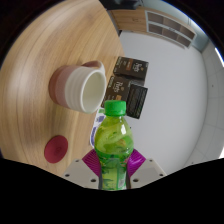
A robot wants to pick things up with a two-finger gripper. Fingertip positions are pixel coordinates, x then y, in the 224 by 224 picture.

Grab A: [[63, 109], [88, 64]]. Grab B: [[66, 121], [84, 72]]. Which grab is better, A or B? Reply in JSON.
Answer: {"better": "A", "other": "finger_hits_object"}

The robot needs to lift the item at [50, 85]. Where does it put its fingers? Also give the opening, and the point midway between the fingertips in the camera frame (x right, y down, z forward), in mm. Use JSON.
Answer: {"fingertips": [[75, 113], [87, 64]], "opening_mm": 90, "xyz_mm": [-55, -39, 140]}

